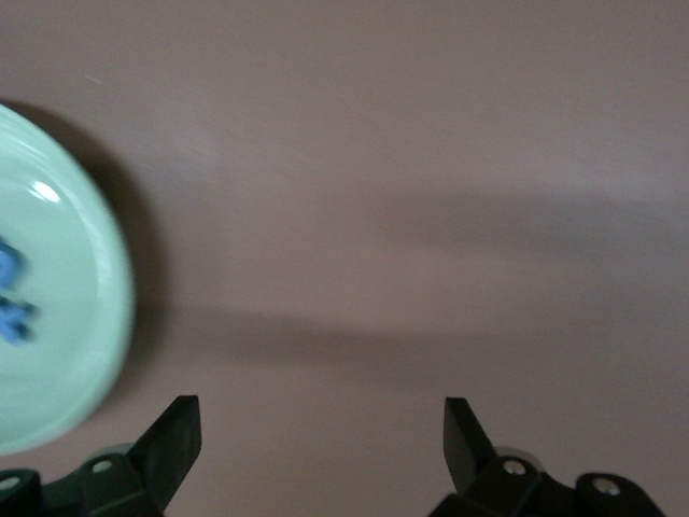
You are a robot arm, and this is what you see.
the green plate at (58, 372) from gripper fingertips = 7.0 inches.
